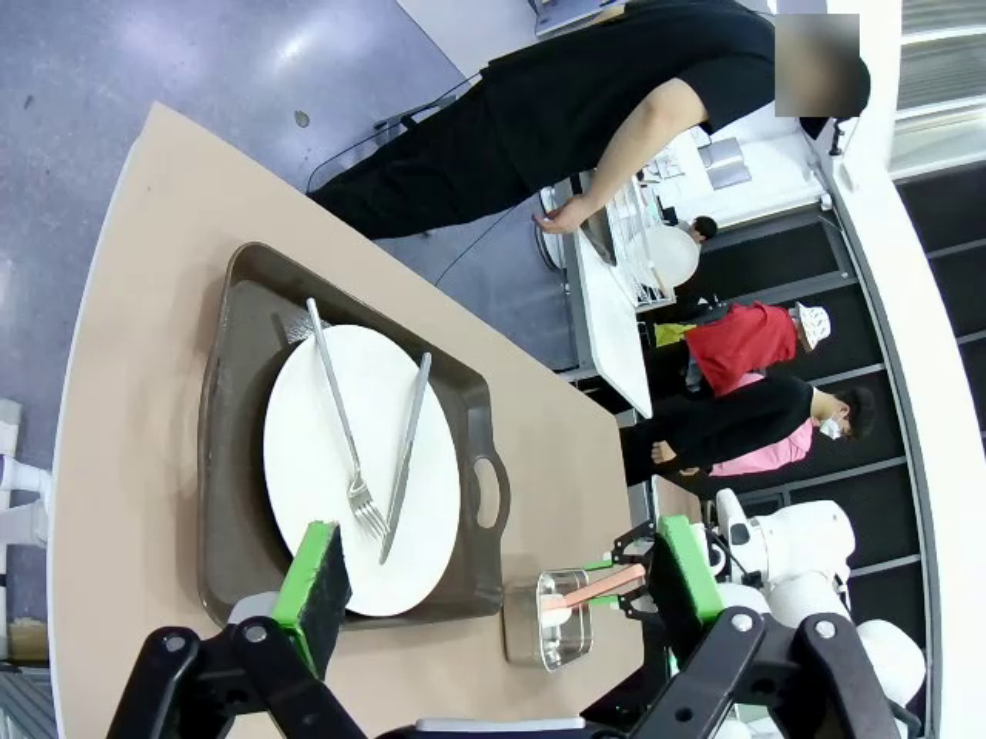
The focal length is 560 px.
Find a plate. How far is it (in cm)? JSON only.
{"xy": [332, 461], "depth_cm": 44.5}
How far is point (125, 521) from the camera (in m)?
0.28
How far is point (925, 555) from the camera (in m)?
2.67
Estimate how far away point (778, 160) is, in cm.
364.0
